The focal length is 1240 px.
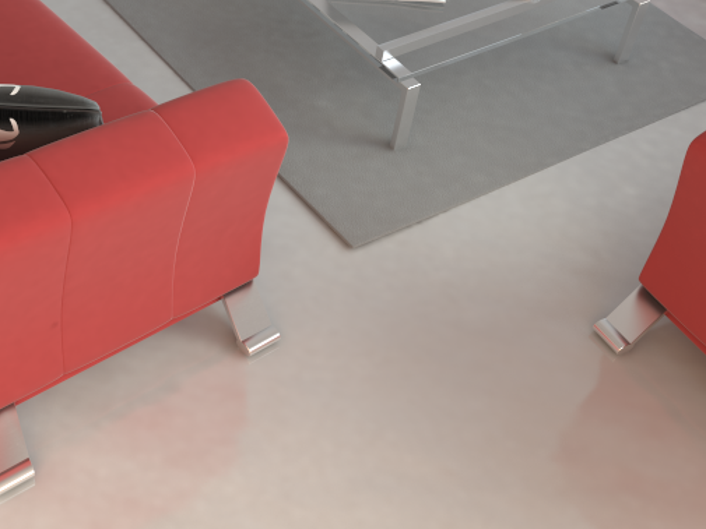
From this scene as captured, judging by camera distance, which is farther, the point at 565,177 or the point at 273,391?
the point at 565,177

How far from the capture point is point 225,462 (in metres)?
2.81

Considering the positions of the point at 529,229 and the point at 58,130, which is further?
the point at 529,229

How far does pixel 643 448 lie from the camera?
9.95 feet

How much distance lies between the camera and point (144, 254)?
2.66 m

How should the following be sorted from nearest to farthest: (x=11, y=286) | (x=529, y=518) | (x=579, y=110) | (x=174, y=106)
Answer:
(x=11, y=286)
(x=174, y=106)
(x=529, y=518)
(x=579, y=110)

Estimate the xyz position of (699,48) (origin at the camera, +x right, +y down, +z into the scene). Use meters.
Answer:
(1.16, -0.73, 4.31)

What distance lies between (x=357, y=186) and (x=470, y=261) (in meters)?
0.40

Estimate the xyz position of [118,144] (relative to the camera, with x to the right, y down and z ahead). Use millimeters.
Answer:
(-473, -243, 2470)

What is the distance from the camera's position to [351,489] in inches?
111

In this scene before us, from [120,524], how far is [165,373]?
44cm

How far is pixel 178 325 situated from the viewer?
3.08 meters

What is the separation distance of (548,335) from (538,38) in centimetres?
135

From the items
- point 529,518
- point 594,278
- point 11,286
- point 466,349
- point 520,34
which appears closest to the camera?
point 11,286

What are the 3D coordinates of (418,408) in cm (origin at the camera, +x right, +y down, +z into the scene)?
(16, 35, 301)

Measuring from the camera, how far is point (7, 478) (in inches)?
104

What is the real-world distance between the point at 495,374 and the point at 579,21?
5.51ft

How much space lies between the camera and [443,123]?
3.82m

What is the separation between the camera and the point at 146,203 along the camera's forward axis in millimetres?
2491

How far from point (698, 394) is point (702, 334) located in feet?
0.56

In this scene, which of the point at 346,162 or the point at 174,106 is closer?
the point at 174,106

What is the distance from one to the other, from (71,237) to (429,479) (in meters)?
1.02

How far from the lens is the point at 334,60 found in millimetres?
3970
